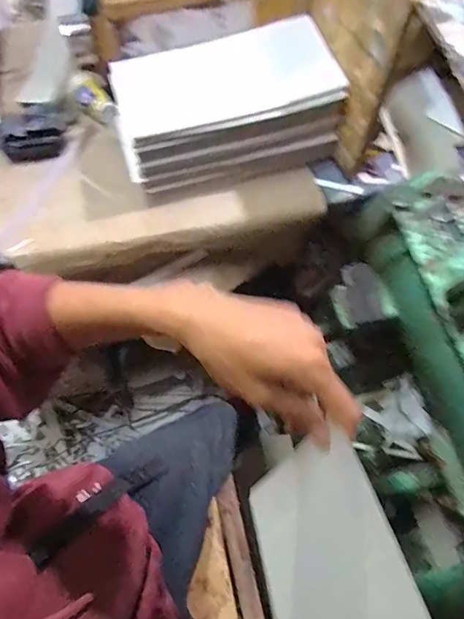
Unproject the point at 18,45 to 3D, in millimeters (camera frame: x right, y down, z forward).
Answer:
(-482, -594, 958)

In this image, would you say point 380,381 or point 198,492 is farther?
point 380,381

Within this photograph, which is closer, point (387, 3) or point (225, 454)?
point (387, 3)

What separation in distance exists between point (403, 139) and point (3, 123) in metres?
0.797

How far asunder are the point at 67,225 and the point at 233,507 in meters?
0.568

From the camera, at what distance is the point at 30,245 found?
0.720 metres

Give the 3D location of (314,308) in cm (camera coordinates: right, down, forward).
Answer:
(20.6, -0.3, 101.2)

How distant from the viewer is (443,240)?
53.8 cm

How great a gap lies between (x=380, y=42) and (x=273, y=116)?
182 millimetres

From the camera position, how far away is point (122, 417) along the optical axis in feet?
4.051

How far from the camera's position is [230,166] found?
0.739 meters

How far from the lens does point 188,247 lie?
0.757 meters

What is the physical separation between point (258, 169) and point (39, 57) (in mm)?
558

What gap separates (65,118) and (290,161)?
462 mm

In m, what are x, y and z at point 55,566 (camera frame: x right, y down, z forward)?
(-0.160, 0.232, 0.362)

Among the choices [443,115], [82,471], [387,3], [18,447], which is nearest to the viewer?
[82,471]

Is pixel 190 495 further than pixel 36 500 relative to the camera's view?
Yes

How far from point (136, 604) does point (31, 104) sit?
3.045ft

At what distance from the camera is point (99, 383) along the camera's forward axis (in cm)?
124.3

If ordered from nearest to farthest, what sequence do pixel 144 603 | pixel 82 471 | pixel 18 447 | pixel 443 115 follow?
pixel 144 603
pixel 82 471
pixel 443 115
pixel 18 447

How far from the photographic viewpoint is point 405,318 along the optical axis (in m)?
0.656

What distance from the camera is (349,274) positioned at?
2.236 feet

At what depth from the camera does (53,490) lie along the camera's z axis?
1.430ft
